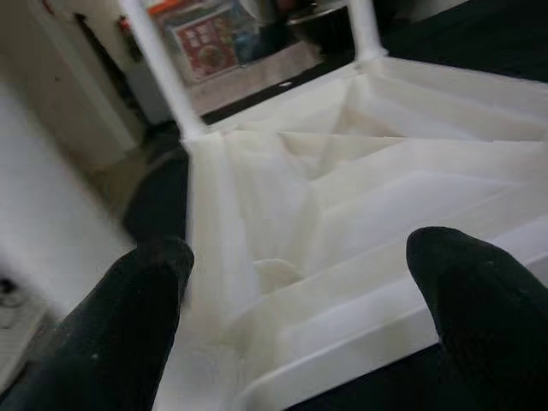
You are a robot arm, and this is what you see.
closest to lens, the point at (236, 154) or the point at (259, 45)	the point at (236, 154)
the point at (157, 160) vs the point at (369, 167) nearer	the point at (369, 167)
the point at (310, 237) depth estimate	10.4 inches
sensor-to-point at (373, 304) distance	7.0 inches
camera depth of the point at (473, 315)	2.8 inches
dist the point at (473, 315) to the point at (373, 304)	4.3 inches
